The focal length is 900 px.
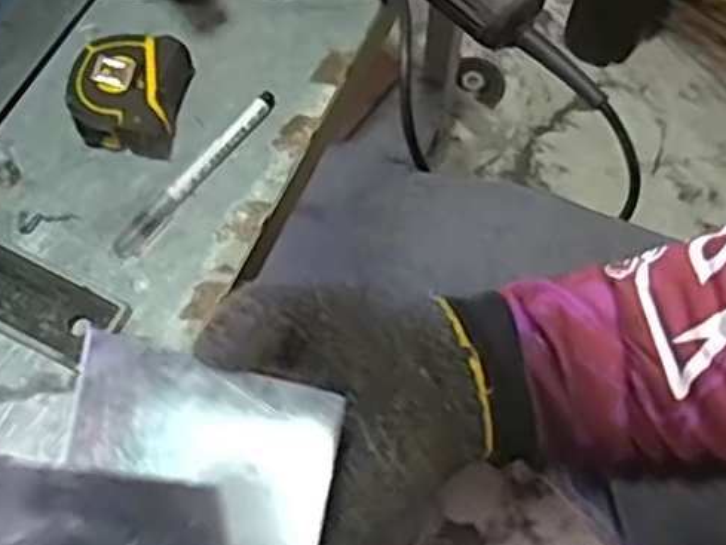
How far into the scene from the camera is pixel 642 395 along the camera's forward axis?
38.1 centimetres

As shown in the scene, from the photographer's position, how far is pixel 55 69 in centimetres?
56.6

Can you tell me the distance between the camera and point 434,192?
0.47 meters

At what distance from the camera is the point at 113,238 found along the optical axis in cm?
52.5

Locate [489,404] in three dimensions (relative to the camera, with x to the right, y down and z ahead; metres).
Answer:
(0.051, 0.053, 0.385)

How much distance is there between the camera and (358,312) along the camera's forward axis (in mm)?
361

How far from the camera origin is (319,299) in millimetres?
352

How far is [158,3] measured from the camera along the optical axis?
0.59 meters

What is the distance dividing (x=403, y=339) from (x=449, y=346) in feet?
0.08

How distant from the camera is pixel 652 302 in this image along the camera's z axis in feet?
1.27

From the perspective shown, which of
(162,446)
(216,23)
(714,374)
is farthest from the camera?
(216,23)

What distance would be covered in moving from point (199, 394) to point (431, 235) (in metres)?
0.17

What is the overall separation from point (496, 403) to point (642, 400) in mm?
58

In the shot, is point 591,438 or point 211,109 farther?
point 211,109

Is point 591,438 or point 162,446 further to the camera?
point 591,438

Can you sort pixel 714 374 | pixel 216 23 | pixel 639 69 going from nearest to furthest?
pixel 714 374, pixel 216 23, pixel 639 69

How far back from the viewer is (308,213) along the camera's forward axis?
3.209ft

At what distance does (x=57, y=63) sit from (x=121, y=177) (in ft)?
0.33

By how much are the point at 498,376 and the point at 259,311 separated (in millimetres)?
114

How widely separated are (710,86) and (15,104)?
36.29 inches

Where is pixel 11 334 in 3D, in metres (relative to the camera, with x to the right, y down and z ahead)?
(-0.197, 0.034, 0.498)

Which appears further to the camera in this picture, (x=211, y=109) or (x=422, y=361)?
(x=211, y=109)

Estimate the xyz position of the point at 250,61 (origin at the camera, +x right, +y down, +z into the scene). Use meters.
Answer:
(-0.074, -0.138, 0.571)
